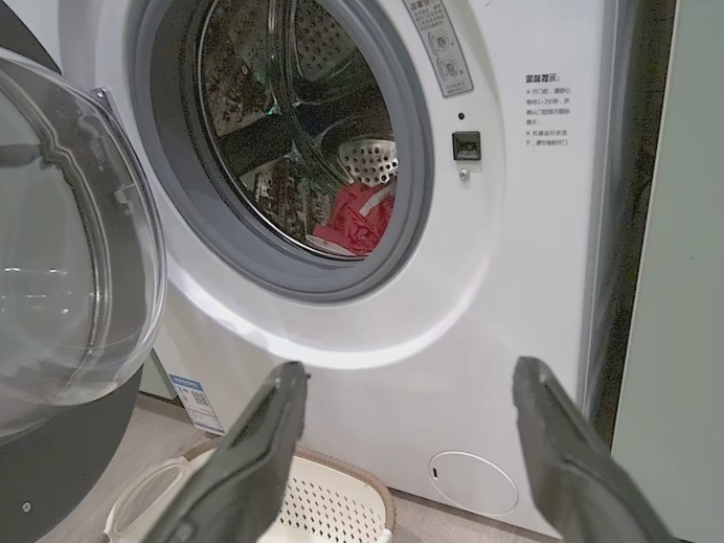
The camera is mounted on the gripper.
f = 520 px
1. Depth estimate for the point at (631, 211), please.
40.6 cm.
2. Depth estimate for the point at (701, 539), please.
47.6 cm.
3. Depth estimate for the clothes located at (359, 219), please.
66.1 cm.
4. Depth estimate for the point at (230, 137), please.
73.0 cm.
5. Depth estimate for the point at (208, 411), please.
80.7 cm.
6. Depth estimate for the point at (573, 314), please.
40.6 cm.
